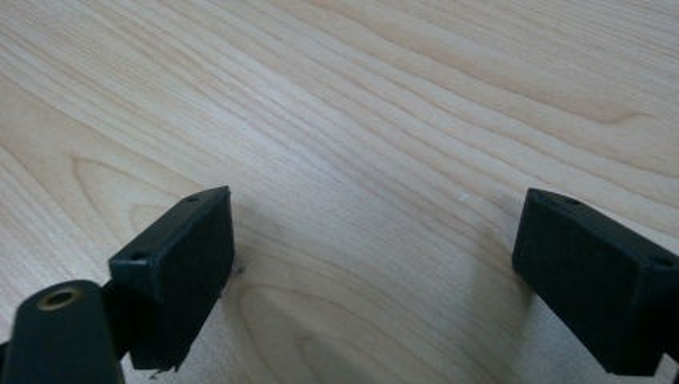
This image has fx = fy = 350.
<question>distance the spot at pixel [314, 292] and the spot at pixel [48, 18]
Answer in millimeters.</question>
<answer>170</answer>
<question>Work out whether the spot at pixel [314, 292] or the spot at pixel [556, 204] is the more distant one.</question>
<answer>spot at pixel [314, 292]</answer>
<question>What's the range from the camera to the spot at pixel [445, 300] in millimeters?</question>
<answer>96</answer>
<question>I'd like the distance from the camera to the spot at pixel [234, 269]. Answer in millimeters.</question>
<answer>101</answer>
<question>Assess if the spot at pixel [114, 242] is at a larger distance from the camera than the spot at pixel [48, 18]. Answer yes or no.</question>
<answer>no</answer>
<question>Where along the depth axis is the spot at pixel [401, 186], counting from the camera in millimeters?</question>
<answer>113</answer>
<question>how far is the spot at pixel [234, 269] from the spot at pixel [556, 204] in real life
Answer in millimeters.</question>
<answer>85</answer>
